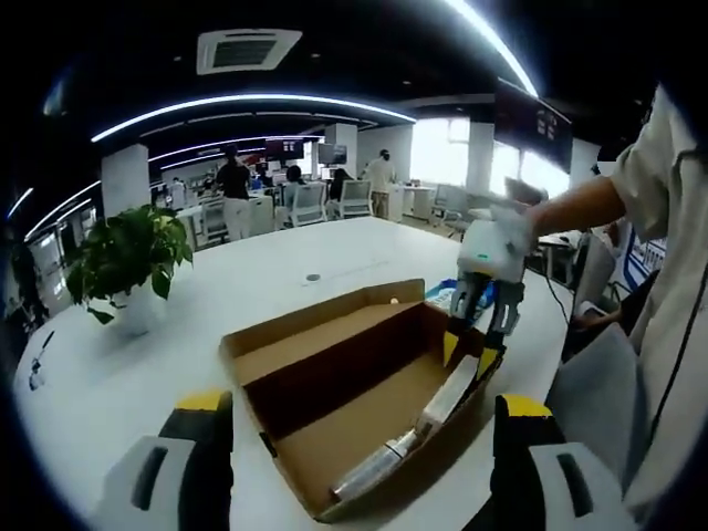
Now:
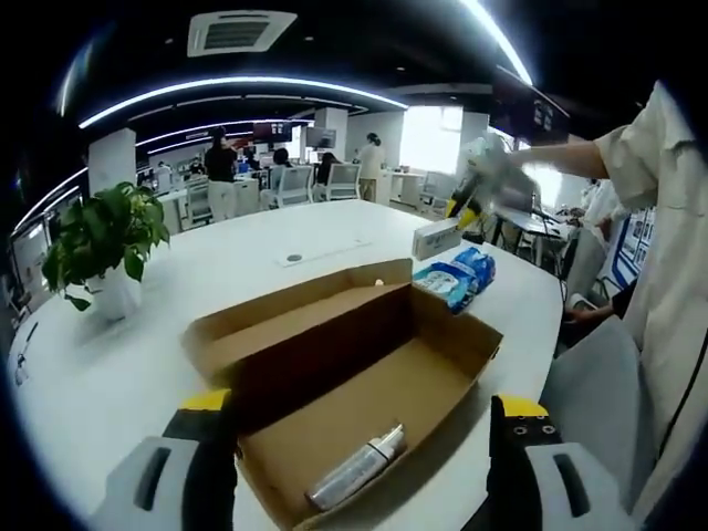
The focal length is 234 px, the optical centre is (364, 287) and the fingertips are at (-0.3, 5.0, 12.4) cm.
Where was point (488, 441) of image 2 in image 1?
[492, 441]
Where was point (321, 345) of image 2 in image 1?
[343, 359]
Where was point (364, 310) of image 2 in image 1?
[381, 327]
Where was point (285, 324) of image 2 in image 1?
[311, 340]
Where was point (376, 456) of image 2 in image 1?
[392, 455]
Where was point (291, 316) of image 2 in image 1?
[314, 333]
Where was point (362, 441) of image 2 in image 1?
[379, 443]
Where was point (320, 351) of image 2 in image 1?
[342, 364]
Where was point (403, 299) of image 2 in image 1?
[416, 316]
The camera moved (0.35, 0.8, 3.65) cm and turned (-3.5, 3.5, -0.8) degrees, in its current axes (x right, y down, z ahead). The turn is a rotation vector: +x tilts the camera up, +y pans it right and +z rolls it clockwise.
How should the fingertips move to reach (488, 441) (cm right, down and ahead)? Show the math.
Match in image 1: (492, 441)
Lens distortion: too large to triangulate
Depth by eye ≈ 20.5 cm
Right of the camera ≈ 14.8 cm
Down from the camera ≈ 18.5 cm
From the fingertips = (right, down, depth) − fingertips = (14.8, 18.5, 20.5) − (-0.3, 5.0, 12.4) = (15.1, 13.5, 8.1) cm
Between the fingers? no
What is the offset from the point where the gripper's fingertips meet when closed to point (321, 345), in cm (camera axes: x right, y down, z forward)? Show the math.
Match in image 1: (343, 359)
Lens distortion: small
Corrected for the turn = (343, 359) rotated by (3.5, -3.5, 0.8) degrees = (328, 344)
Disparity in x = 328 − 321 = 7 px, too small to triangulate
Depth by eye ≈ 25.4 cm
Right of the camera ≈ -4.9 cm
Down from the camera ≈ 6.5 cm
From the fingertips = (right, down, depth) − fingertips = (-4.9, 6.5, 25.4) − (-0.3, 5.0, 12.4) = (-4.6, 1.5, 13.0) cm
Between the fingers? no
